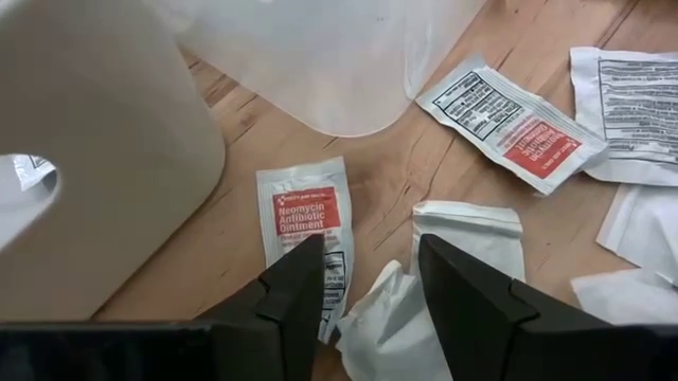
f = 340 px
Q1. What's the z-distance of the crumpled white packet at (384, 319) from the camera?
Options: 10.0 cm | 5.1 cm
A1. 10.0 cm

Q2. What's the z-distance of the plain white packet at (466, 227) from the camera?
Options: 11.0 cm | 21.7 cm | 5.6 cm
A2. 11.0 cm

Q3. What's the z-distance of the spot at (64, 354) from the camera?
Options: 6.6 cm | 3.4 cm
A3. 3.4 cm

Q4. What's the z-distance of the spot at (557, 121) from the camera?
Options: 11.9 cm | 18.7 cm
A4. 11.9 cm

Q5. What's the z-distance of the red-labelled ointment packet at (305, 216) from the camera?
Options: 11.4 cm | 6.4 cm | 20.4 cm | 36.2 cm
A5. 11.4 cm

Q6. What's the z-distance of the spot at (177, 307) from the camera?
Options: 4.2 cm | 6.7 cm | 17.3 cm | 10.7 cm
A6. 10.7 cm

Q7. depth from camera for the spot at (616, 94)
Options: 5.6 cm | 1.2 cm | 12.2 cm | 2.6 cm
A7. 12.2 cm

